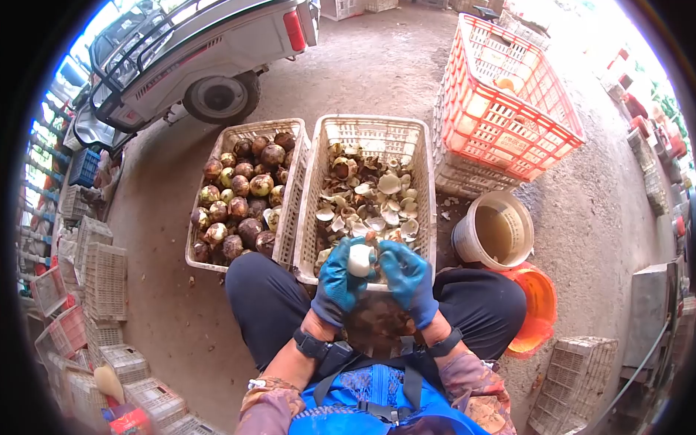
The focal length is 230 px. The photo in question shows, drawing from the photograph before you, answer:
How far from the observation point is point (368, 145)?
2.379 ft

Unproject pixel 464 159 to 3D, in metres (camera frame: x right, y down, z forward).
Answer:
(0.326, -0.172, 0.571)

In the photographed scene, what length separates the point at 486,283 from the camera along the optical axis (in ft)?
1.214

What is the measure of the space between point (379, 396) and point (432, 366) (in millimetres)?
103

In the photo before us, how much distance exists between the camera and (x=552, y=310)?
379 mm

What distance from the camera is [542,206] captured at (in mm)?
607

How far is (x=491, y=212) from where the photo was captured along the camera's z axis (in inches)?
24.67

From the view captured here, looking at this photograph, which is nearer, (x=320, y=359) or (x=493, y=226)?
(x=320, y=359)

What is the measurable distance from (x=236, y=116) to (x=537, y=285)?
1.343 meters

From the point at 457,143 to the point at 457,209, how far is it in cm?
29.1

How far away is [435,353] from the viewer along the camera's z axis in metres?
0.291

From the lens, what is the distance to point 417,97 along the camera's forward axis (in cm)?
88.0

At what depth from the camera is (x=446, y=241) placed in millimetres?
710

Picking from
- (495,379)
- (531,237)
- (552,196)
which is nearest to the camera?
(495,379)

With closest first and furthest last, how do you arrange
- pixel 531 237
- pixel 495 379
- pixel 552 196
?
pixel 495 379 < pixel 531 237 < pixel 552 196

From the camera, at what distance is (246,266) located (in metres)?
0.358

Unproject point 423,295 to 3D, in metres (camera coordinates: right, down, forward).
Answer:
(0.112, 0.115, 0.311)

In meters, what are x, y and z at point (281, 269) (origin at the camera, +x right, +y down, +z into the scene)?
(-0.129, 0.100, 0.421)

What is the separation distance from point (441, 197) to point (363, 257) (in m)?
0.533

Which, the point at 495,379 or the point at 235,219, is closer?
the point at 495,379

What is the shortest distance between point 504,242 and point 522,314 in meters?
0.352

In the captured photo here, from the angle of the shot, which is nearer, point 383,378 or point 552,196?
point 383,378

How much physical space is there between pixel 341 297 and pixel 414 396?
0.649 feet
